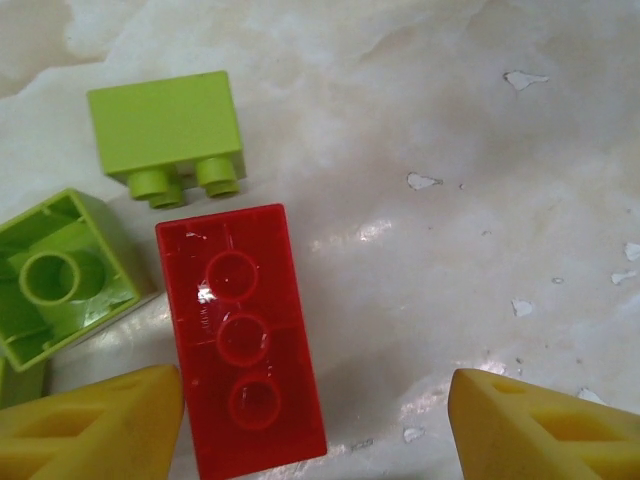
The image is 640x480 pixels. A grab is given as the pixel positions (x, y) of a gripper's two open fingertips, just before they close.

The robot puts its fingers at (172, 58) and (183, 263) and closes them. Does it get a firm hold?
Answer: Yes

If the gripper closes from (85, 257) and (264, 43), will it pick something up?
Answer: Yes

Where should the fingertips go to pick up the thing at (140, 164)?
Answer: [[132, 284], [252, 41]]

